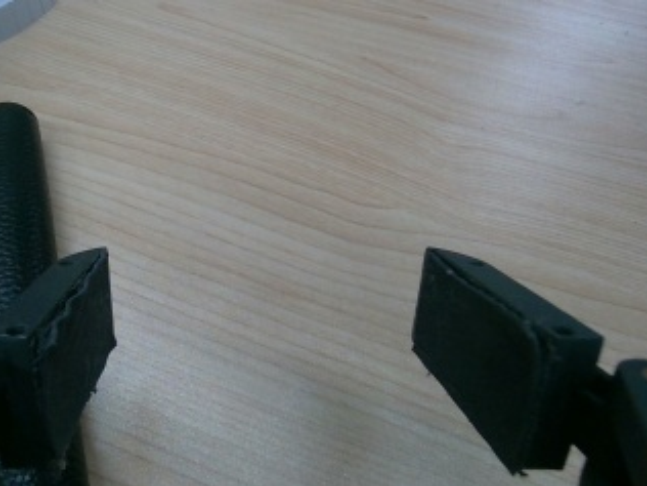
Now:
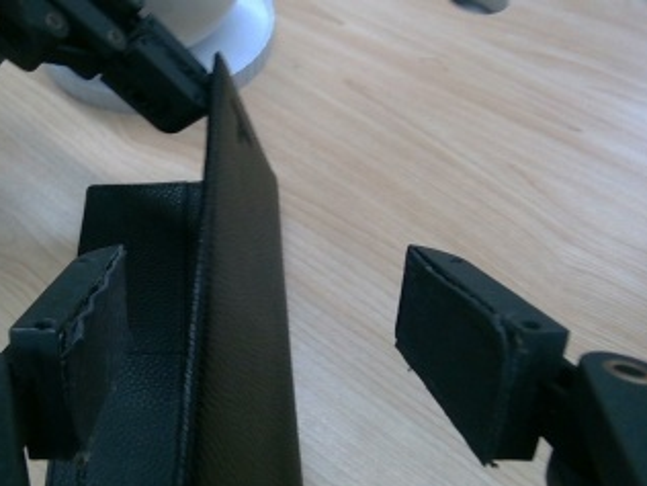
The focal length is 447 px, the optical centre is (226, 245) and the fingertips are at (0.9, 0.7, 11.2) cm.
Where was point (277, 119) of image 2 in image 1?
[75, 53]
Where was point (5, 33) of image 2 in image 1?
out of view
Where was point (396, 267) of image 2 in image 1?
[247, 185]
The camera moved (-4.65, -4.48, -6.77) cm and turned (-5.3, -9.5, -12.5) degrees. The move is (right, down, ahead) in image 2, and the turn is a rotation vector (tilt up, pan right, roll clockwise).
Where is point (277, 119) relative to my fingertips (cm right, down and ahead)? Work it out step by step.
Match in image 1: (75, 53)
Lens distortion: small
Without the rotation = (75, 53) rotated by (5.3, 9.5, 12.5) degrees = (198, -11)
Disparity in y = -11 - 119 = -130 px
Pixels from centre = -11 - 245 = -256 px
Depth = (focal length · move down - pixels from centre · move ahead) / disparity = (447 · (-4.48) - (-256) · (-6.77)) / (-130) = (-2002.56 - 1733.12) / (-130) = -3735.68 / (-130) = 28.7 cm
Right of the camera = (x - centre x) · depth / focal length = (277 - 226) · 28.7 / 447 = 3.3 cm
Down from the camera = (y - centre y) · depth / focal length = (119 - 245) · 28.7 / 447 = -8.1 cm
From the fingertips = (right, down, depth) - fingertips = (3.3, -8.1, 28.7) - (0.9, 0.7, 11.2) = (2.4, -8.8, 17.5) cm
Would closing now pinch that exact spot? no
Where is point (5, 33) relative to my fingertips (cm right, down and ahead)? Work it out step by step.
Match in image 1: out of view, so can't triangulate
Estimated depth ≈ 15.8 cm
Right of the camera = (x - centre x) · depth / focal length = (5 - 226) · 15.8 / 447 = -7.8 cm
Down from the camera = (y - centre y) · depth / focal length = (33 - 245) · 15.8 / 447 = -7.5 cm
From the fingertips = (right, down, depth) - fingertips = (-7.8, -7.5, 15.8) - (0.9, 0.7, 11.2) = (-8.7, -8.2, 4.6) cm
Would closing now pinch that exact spot? no
